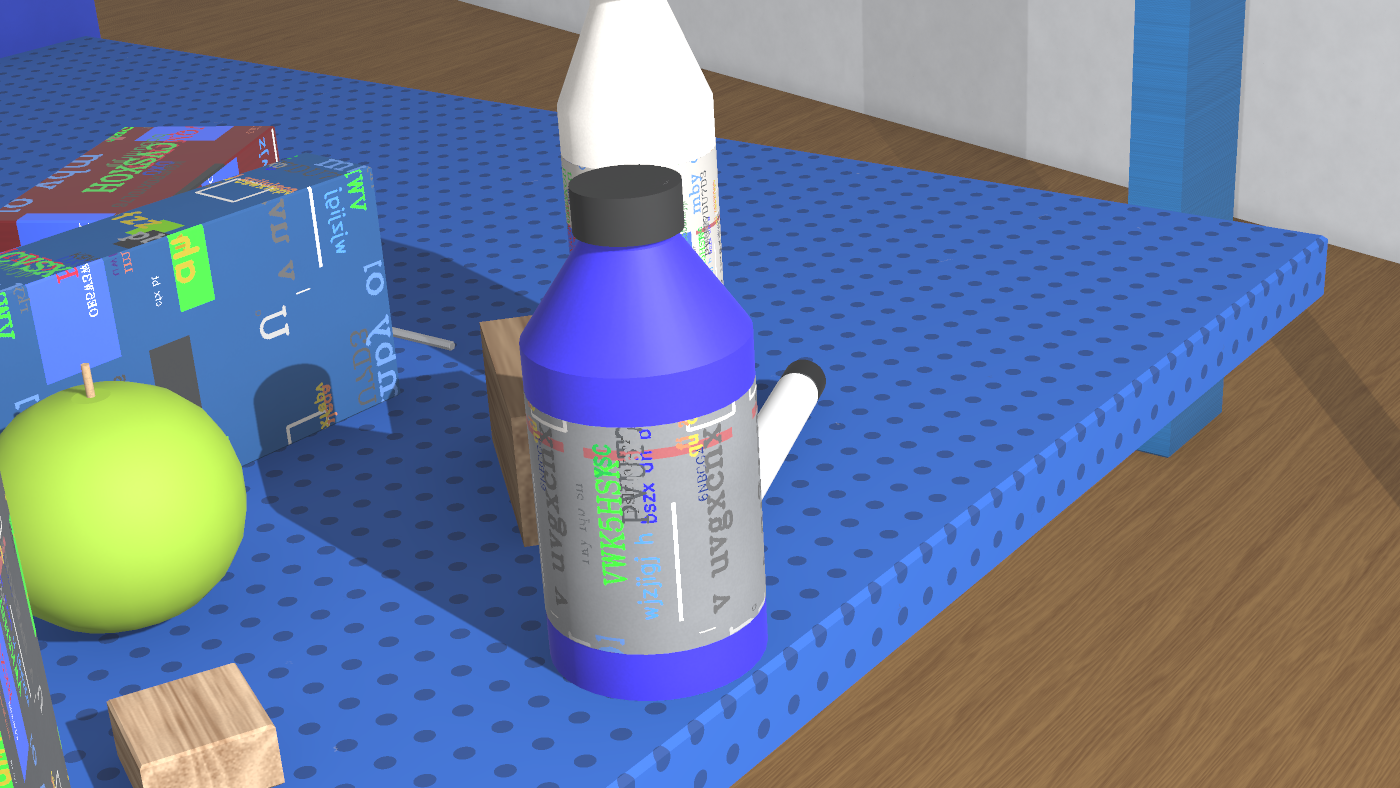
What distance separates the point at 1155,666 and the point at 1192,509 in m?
0.375

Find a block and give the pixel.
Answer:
(197, 734)

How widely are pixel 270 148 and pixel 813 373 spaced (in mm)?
265

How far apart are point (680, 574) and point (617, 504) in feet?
0.089

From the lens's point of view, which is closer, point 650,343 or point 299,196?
point 650,343

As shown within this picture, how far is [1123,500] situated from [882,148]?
1.579m

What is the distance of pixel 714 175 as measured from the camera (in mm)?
672

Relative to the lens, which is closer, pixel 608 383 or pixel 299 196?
pixel 608 383

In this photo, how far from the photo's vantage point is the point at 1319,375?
2.740 m

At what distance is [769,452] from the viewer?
0.647 meters

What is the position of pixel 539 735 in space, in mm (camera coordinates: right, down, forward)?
(-43, 93, 525)

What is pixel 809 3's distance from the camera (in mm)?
4147

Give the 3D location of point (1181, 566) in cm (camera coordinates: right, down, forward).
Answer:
(56.3, 20.2, 226.5)

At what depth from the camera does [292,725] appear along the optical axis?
1.758 ft

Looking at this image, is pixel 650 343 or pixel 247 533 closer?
pixel 650 343

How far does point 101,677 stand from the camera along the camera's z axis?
1.853 feet

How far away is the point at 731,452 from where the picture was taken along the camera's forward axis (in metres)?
0.519

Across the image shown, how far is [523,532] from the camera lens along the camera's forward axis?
622 mm
